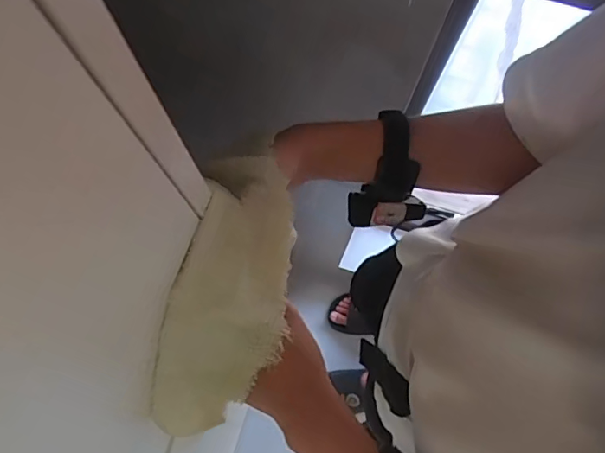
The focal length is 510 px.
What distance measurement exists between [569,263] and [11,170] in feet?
1.97

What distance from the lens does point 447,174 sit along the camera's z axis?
1.425 feet

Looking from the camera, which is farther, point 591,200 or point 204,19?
point 204,19

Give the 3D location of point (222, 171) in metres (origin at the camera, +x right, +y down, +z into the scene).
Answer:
(-0.066, -0.045, 0.413)

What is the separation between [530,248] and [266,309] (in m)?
0.19

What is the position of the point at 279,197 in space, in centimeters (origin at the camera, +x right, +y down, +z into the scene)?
(-1.9, -2.4, 42.3)

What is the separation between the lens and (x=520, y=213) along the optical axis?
33.5 centimetres

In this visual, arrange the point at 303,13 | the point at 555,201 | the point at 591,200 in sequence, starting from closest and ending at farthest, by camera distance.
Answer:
the point at 591,200
the point at 555,201
the point at 303,13

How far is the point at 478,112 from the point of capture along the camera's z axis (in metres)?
0.43

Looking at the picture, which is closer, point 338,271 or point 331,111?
point 331,111

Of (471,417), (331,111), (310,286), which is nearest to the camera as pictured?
(471,417)

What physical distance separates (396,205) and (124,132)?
1.141 ft

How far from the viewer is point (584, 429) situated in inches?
9.55

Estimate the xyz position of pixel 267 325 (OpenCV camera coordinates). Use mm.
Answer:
(-27, 75, 390)

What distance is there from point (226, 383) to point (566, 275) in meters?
0.25

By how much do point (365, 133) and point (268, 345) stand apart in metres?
0.19

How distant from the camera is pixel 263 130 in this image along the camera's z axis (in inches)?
24.35

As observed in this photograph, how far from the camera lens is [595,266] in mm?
255

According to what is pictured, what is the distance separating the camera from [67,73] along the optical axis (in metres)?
0.56

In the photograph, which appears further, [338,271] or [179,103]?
[338,271]

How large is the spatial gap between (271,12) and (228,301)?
1.010 feet

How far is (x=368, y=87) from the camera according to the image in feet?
1.84

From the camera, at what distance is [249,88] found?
587 mm
